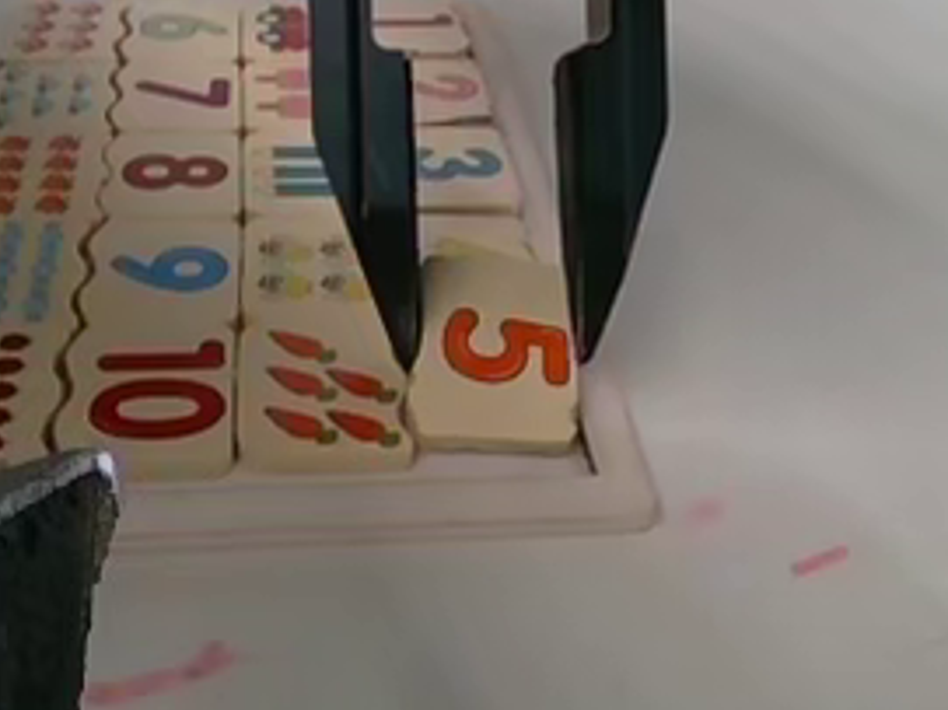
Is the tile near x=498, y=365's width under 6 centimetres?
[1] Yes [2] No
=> [1] Yes
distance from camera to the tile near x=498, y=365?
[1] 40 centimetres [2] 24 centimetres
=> [2] 24 centimetres
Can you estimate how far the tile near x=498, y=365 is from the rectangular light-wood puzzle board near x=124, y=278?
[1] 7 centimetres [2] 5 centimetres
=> [1] 7 centimetres
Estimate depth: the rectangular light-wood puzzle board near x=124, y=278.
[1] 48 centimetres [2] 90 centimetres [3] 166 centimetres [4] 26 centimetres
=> [4] 26 centimetres
